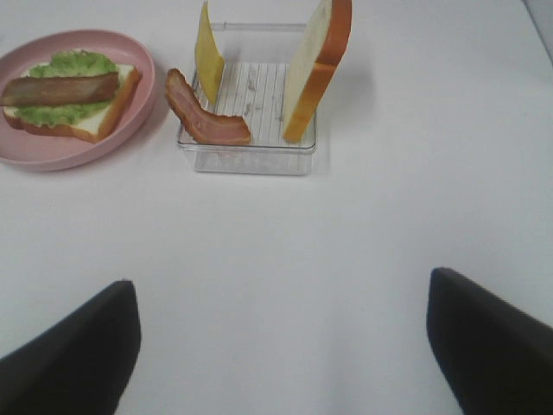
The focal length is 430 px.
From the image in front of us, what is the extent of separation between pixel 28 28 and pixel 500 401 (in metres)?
0.683

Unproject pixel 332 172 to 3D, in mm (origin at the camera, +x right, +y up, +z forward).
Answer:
(57, 20, 437)

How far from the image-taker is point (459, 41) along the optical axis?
543 mm

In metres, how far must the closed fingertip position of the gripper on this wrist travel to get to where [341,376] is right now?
0.242

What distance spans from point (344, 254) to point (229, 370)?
0.137 meters

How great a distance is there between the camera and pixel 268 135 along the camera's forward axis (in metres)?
0.467

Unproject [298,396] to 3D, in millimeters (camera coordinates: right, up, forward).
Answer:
(16, -152, 324)

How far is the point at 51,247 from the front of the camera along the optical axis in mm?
402

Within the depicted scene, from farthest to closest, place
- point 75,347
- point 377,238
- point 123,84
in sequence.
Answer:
point 123,84
point 377,238
point 75,347

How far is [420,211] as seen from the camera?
0.408 metres

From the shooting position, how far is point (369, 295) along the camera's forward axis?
364mm

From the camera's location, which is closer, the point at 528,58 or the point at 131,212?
the point at 131,212

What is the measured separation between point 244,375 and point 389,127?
290 millimetres

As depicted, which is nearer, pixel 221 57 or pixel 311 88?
pixel 311 88

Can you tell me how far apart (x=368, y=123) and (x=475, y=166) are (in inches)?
4.59

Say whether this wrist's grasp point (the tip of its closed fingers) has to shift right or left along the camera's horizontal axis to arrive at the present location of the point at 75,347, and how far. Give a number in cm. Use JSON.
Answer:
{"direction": "left", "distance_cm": 4.0}

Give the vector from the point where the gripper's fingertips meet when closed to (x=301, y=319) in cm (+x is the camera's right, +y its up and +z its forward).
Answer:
(2.1, -7.3, 23.5)

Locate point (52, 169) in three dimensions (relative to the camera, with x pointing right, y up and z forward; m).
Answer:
(-0.224, 0.022, 0.437)

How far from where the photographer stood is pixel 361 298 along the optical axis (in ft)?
1.190

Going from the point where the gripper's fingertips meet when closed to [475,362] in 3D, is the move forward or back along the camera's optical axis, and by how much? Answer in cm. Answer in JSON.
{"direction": "back", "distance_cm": 2.4}

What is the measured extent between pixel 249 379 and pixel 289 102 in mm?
269

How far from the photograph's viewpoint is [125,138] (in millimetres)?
453

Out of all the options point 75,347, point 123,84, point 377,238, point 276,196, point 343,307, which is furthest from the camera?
point 123,84

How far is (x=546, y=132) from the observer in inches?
17.95

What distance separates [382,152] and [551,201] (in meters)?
0.161

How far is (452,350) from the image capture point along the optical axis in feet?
0.351

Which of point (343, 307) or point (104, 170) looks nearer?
point (343, 307)
